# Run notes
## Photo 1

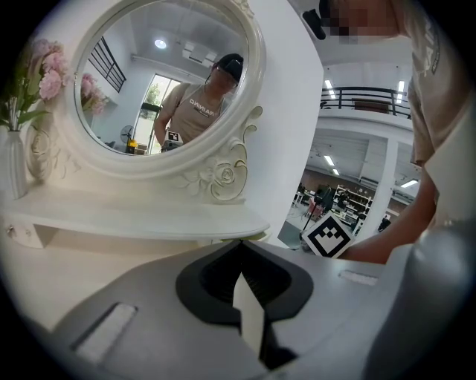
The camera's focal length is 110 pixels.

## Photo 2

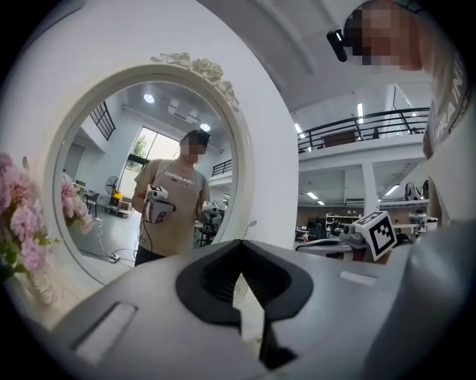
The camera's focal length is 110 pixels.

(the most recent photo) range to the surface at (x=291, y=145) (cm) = 81.6
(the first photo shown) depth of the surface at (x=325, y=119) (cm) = 192.4
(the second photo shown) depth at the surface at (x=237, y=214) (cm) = 30.9
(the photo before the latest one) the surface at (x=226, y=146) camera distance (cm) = 28.6
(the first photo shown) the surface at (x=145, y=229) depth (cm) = 15.4
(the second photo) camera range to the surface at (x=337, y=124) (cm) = 208.6
